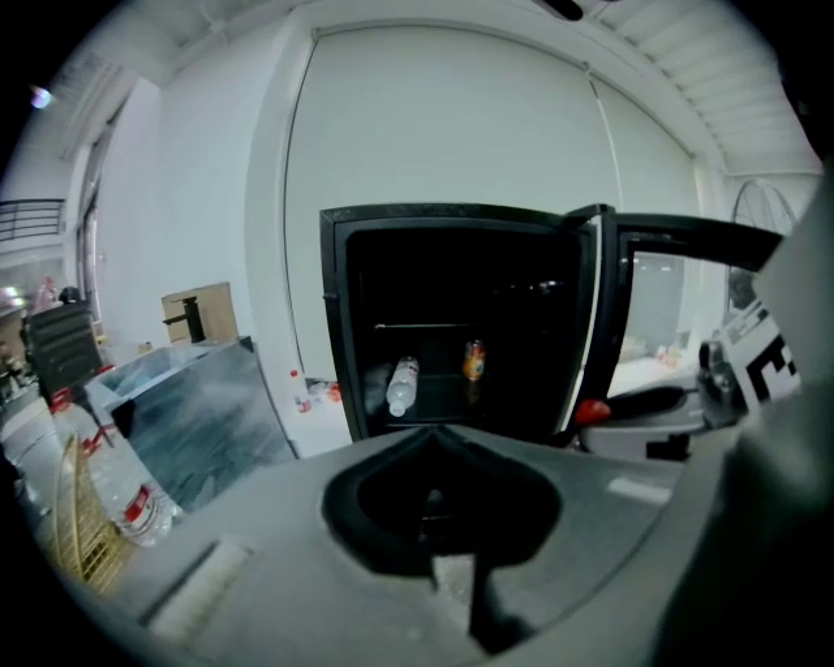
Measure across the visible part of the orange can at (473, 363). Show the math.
True span ≈ 11.8 cm
Edge pixels: (472, 381), (475, 340)
Span in the image = sqrt((475 - 472)^2 + (381 - 340)^2) = 41 px
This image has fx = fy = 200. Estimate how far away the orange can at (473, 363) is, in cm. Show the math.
Distance from the camera = focal length * true span / span in the image = 200 * 11.8 / 41 = 57.6 cm
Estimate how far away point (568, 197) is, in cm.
69.5
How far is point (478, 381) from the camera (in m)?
0.552
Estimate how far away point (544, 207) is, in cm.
71.5
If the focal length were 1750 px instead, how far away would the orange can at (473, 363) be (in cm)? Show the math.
Distance from the camera = focal length * true span / span in the image = 1750 * 11.8 / 41 = 503.7 cm
